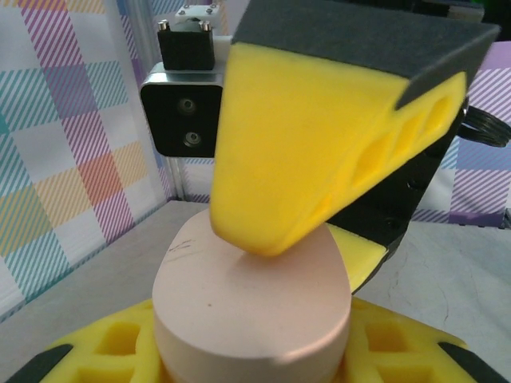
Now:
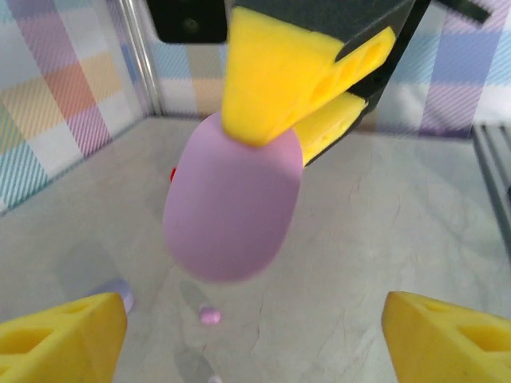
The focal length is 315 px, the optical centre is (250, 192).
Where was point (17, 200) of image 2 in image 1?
[35, 291]
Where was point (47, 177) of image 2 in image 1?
[68, 265]
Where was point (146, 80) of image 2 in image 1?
[171, 166]
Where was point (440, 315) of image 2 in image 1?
on the gripper
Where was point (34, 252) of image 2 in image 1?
hidden
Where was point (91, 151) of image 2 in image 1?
[114, 236]
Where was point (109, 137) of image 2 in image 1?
[132, 222]
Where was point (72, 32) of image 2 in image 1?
[107, 126]
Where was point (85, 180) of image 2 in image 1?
[106, 269]
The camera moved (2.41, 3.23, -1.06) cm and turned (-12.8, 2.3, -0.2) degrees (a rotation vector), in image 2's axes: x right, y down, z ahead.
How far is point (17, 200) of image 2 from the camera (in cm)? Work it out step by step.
Same point in image 1: (35, 291)
Lens distortion: small
Without the rotation = (35, 291) rotated by (12.8, -2.3, 0.2) degrees = (26, 219)
Parallax in y = 219 - 200 = 19 px
Pixels from centre = 219 - 192 = 27 px
Depth = (focal length * move down - pixels from centre * move ahead) / parallax = (315 * 3.23 - 27 * (-1.06)) / 19 = (1017.45 - (-28.62)) / 19 = 1046.07 / 19 = 55.1 cm
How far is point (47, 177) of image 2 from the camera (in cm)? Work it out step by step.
Same point in image 1: (68, 265)
Lens distortion: small
Without the rotation = (68, 265) rotated by (12.8, -2.3, 0.2) degrees = (56, 194)
Parallax in y = 194 - 177 = 17 px
Pixels from centre = 194 - 192 = 2 px
Depth = (focal length * move down - pixels from centre * move ahead) / parallax = (315 * 3.23 - 2 * (-1.06)) / 17 = (1017.45 - (-2.12)) / 17 = 1019.57 / 17 = 60.0 cm
